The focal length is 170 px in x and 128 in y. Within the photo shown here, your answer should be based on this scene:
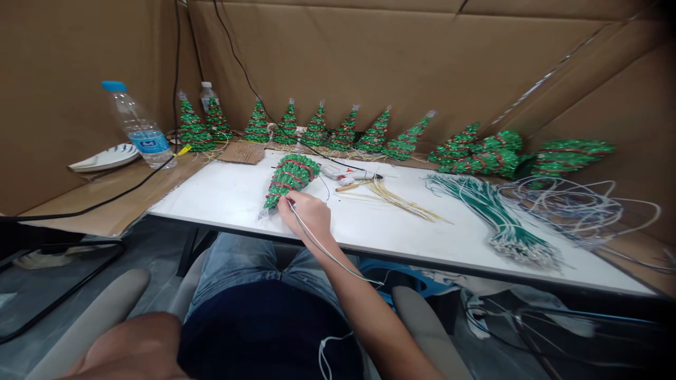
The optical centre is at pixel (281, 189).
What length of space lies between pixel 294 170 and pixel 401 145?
456 millimetres

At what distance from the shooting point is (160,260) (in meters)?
0.91

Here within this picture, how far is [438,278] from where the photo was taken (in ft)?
1.44

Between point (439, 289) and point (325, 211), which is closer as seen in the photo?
point (325, 211)

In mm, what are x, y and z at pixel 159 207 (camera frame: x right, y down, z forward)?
(-232, 45, 316)

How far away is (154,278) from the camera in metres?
0.83

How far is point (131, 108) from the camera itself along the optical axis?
1.005ft

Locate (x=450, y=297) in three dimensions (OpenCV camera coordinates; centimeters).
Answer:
(69.6, 59.3, 68.9)

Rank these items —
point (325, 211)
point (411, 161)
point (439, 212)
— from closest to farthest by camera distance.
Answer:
point (325, 211), point (439, 212), point (411, 161)

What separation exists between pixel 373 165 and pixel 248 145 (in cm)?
41.5

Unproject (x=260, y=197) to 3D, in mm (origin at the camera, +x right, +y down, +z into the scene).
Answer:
(-48, 23, 370)

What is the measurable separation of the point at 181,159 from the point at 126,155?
14.1 centimetres

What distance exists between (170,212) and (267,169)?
0.26 metres

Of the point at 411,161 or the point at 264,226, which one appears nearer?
the point at 264,226

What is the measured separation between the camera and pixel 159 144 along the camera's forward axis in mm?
369

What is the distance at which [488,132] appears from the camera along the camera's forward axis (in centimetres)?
56.8

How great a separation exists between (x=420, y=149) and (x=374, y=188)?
0.42m

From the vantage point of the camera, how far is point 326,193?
1.263 ft

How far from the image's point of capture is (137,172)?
1.315 feet

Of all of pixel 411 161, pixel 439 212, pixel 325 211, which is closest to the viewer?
pixel 325 211

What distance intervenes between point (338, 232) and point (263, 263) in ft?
0.94

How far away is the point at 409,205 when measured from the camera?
1.177 feet
